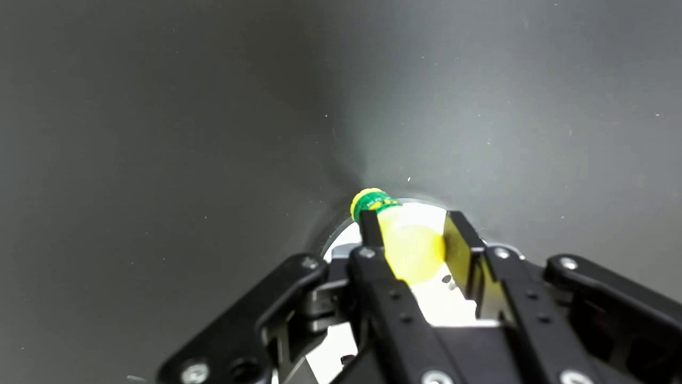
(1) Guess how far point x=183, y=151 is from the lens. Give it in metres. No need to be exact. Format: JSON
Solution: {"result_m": 0.29}
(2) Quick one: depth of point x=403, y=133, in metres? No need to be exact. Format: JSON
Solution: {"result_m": 0.30}
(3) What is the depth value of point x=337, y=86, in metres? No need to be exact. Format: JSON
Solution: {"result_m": 0.29}
